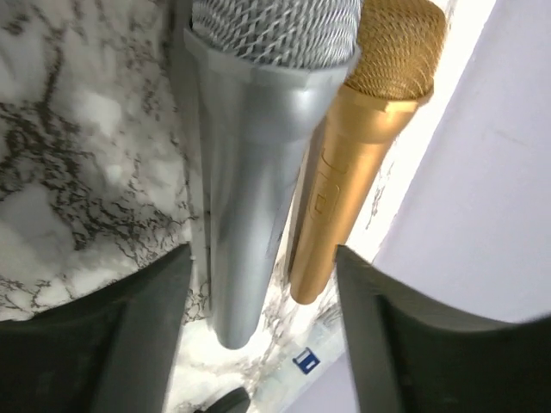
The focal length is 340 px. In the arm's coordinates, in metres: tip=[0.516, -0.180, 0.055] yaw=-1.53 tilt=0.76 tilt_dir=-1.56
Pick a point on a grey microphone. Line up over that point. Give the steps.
Grey microphone: pixel (274, 59)
Where the gripper would land: (259, 249)
Offset right in the picture ≈ 0.005 m
Offset up in the picture ≈ 0.088 m
Picture right, in the arm's axes = (cos(yaw), sin(yaw)) = (cos(-1.53), sin(-1.53)) = (0.041, -0.999)
Picture up, in the arm's axes = (-sin(yaw), cos(yaw)) = (0.999, 0.041)
Move = offset right · picture right + offset up · picture up = 0.005 · (0.041, -0.999) + 0.088 · (0.999, 0.041) = (0.088, -0.001) m
Target = tip + move = (0.516, -0.180) + (0.088, -0.001) = (0.604, -0.181) m
Length of the move = √(0.088² + (-0.001)²) = 0.088 m
Already lined up (within 0.02 m)? 0.088 ≥ 0.02, so no
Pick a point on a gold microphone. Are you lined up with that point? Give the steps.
Gold microphone: pixel (402, 32)
Where the gripper would land: (259, 249)
Offset right in the picture ≈ 0.072 m
Offset up in the picture ≈ 0.073 m
Picture right, in the arm's axes = (cos(yaw), sin(yaw)) = (cos(-1.53), sin(-1.53)) = (0.041, -0.999)
Picture up, in the arm's axes = (-sin(yaw), cos(yaw)) = (0.999, 0.041)
Move = offset right · picture right + offset up · picture up = 0.072 · (0.041, -0.999) + 0.073 · (0.999, 0.041) = (0.076, -0.069) m
Target = tip + move = (0.516, -0.180) + (0.076, -0.069) = (0.592, -0.249) m
Length of the move = √(0.076² + (-0.069)²) = 0.103 m
Lined up (within 0.02 m)? 0.103 ≥ 0.02, so no
